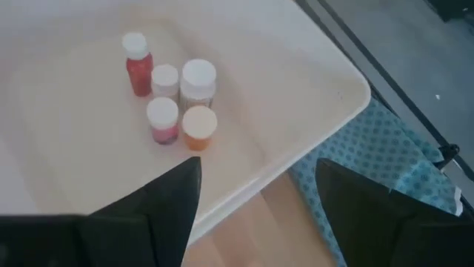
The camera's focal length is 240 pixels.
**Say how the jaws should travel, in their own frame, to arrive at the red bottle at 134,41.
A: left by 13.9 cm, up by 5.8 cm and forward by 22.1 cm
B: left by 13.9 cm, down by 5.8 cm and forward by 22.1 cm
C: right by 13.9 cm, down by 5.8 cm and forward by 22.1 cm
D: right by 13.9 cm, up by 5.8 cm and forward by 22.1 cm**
A

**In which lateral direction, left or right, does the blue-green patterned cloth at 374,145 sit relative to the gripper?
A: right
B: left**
A

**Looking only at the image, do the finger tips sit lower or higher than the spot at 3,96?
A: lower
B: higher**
A

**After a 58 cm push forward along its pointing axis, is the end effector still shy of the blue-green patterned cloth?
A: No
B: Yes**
A

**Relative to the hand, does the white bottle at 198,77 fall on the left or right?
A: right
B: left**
B

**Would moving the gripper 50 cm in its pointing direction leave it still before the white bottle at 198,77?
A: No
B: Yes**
A

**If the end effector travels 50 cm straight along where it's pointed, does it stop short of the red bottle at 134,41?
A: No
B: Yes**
A

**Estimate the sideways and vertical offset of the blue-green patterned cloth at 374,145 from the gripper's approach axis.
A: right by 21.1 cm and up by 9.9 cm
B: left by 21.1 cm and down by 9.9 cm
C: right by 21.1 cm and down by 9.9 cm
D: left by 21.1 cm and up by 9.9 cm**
C

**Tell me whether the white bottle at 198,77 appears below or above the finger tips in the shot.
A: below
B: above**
B

